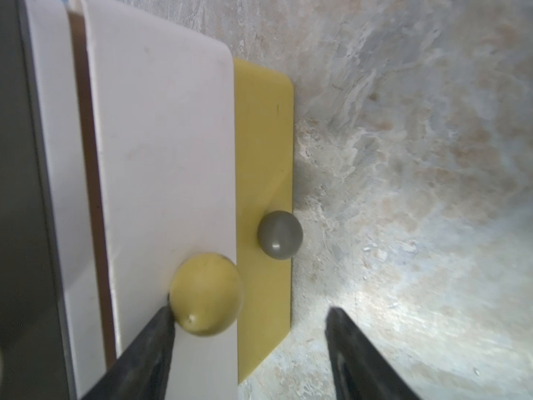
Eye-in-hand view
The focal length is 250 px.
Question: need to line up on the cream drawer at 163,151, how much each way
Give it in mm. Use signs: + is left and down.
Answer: (+34, -57)

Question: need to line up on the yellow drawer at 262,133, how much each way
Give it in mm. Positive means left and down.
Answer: (-2, -46)

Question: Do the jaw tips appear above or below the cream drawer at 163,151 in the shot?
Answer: below

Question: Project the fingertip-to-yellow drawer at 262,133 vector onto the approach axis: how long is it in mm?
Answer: 80

